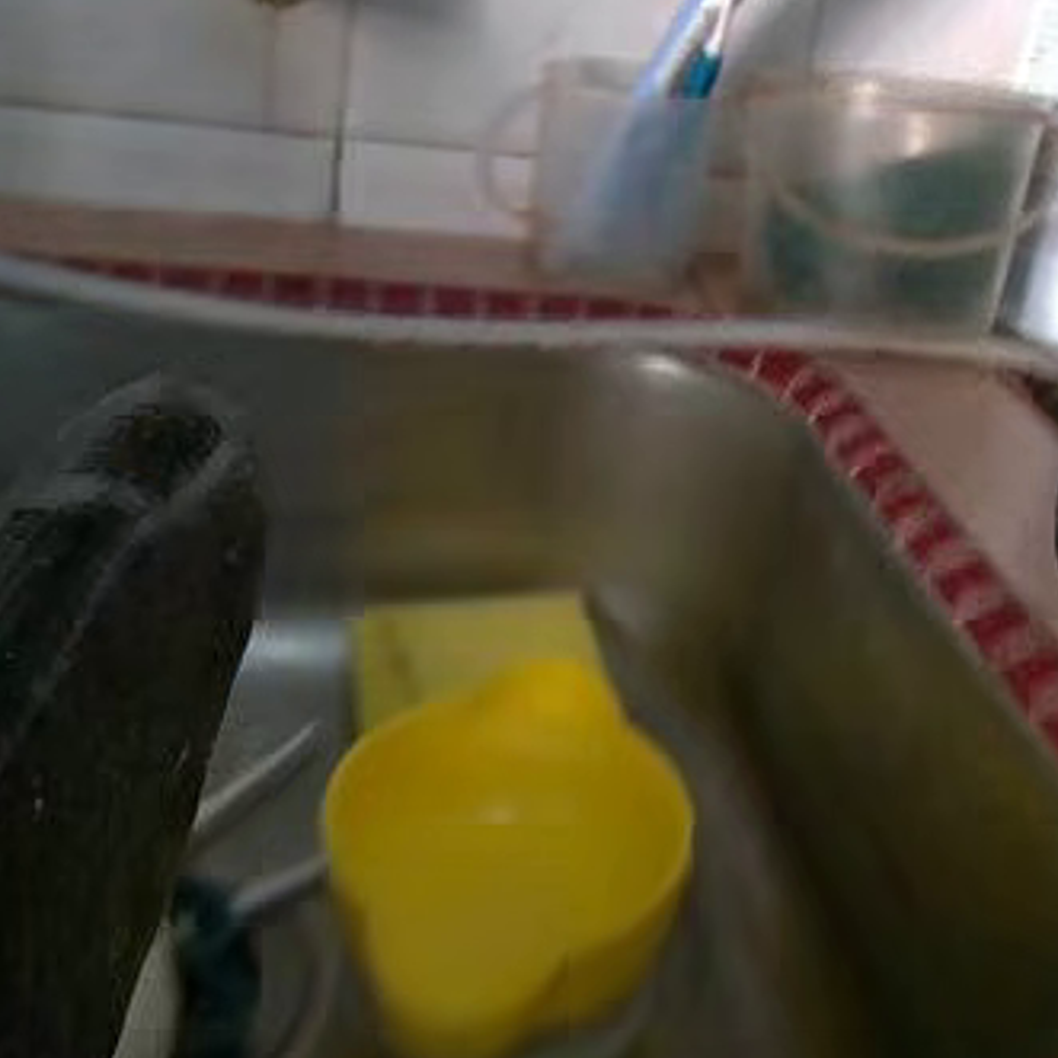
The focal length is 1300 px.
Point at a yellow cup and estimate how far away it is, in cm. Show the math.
Pixel: (509, 874)
Edges: (347, 931), (684, 793)
Span in the image = sqrt((684 - 347)^2 + (931 - 793)^2) = 364 px
Physical span: about 10.4 cm
Distance = focal length * physical span / span in the image = 1300 * 10.4 / 364 = 37.1 cm
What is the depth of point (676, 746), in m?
0.466
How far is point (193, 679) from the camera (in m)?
0.086
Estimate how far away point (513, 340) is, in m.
0.461
